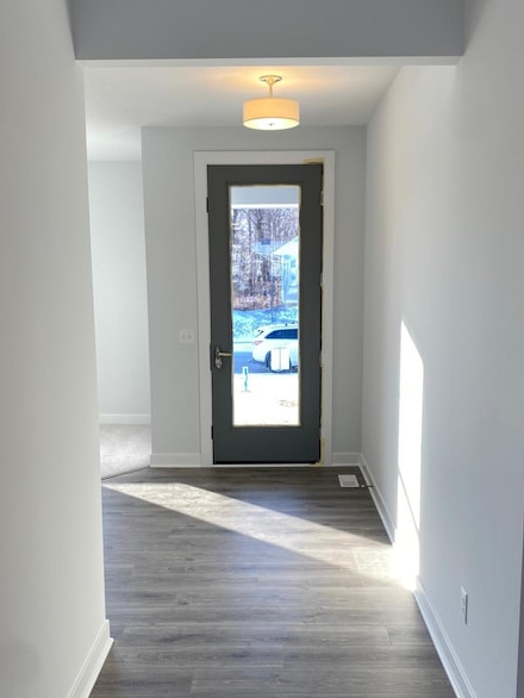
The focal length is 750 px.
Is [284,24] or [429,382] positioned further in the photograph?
[429,382]

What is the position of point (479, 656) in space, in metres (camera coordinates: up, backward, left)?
(-1.00, -2.39, -0.71)

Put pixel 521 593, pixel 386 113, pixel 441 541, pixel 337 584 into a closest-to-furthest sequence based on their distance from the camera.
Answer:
pixel 521 593 < pixel 441 541 < pixel 337 584 < pixel 386 113

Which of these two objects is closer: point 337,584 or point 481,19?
point 481,19

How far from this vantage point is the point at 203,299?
5.72 metres

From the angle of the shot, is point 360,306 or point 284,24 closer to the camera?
point 284,24

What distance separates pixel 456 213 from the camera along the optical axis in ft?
9.10

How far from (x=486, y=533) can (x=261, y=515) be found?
8.12 feet

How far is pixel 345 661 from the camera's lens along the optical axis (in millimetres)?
2842

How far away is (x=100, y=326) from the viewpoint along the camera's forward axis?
7.47m

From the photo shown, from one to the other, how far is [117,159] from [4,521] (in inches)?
225

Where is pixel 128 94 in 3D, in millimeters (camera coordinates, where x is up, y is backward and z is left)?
(1485, -4572, 787)

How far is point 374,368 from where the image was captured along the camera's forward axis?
16.7 ft

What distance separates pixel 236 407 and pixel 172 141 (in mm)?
2022

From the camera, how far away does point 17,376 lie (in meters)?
2.04

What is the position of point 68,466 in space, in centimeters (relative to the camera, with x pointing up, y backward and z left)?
(-40, -252, 65)

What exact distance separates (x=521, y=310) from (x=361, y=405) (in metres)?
3.81

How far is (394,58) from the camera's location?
2.74 meters

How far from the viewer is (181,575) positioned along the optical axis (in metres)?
3.71

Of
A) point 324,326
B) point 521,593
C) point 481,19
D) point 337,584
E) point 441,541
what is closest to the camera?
point 521,593

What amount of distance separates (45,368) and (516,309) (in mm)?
1380

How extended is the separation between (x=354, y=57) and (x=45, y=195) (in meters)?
1.18

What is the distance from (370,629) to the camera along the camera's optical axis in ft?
10.2
